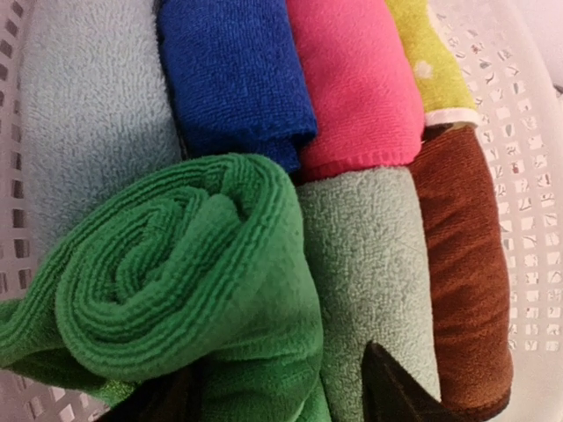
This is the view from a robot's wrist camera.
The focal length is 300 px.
Operator: Estimate depth: the spot at (23, 185). Answer in cm. Roughly is fine. Use a full sentence.
Robot: By my estimate, the spot at (23, 185) is 7 cm from the camera.
Operator: Distance of the spot at (464, 285) relative to the spot at (453, 202) in cm? Roughly is fine. Reply in plain English.
Robot: Straight-line distance, the spot at (453, 202) to the spot at (464, 285): 4 cm.
Operator: What depth would a depth sensor at the camera report for the spot at (99, 253) in cm? Roughly is fine. Use a full sentence.
Robot: Seen from the camera, the spot at (99, 253) lies at a depth of 6 cm.
Operator: What's the distance to the spot at (215, 99) from the camera position in cm? Roughly is fine. Use a full sentence.
Robot: Looking through the camera, the spot at (215, 99) is about 9 cm away.
Operator: what is distance of the spot at (204, 378) to the camera
Answer in cm. Roughly is fine. Use a full sentence.
Robot: Relative to the camera, the spot at (204, 378) sits at a depth of 7 cm.
Operator: Depth estimate for the spot at (464, 285), please. Answer in cm. Roughly is fine. Use a full sentence.
Robot: In camera coordinates, the spot at (464, 285) has a depth of 11 cm.
Operator: Is the spot at (453, 202) out past 8.9 cm from the camera?
Robot: yes
